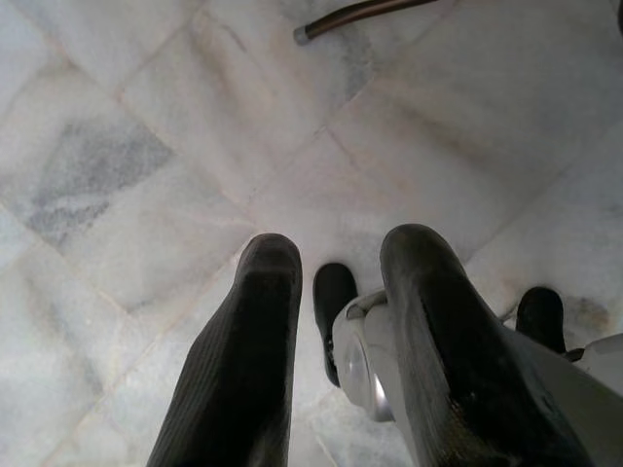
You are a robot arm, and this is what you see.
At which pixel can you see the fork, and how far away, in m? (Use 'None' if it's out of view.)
None
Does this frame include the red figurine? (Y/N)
N
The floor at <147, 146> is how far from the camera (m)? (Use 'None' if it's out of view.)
0.646
